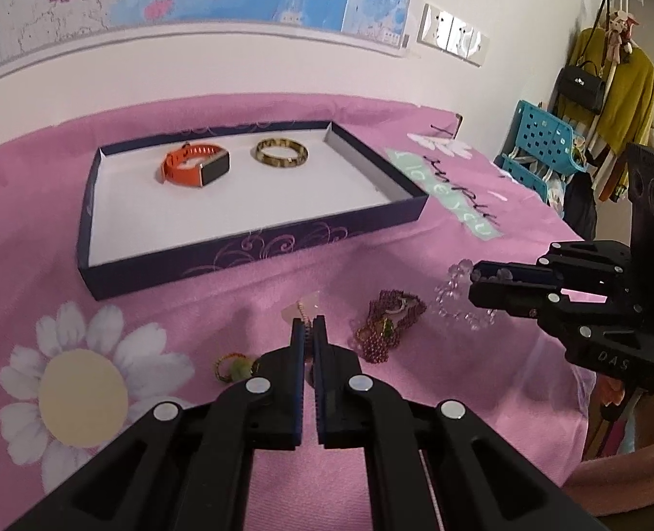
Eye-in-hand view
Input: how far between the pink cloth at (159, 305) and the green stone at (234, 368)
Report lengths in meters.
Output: ~0.067 m
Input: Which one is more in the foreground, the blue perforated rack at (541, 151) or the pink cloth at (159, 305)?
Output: the pink cloth
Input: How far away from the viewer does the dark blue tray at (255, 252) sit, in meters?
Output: ~0.204 m
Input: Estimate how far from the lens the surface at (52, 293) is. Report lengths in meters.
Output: ~0.143 m
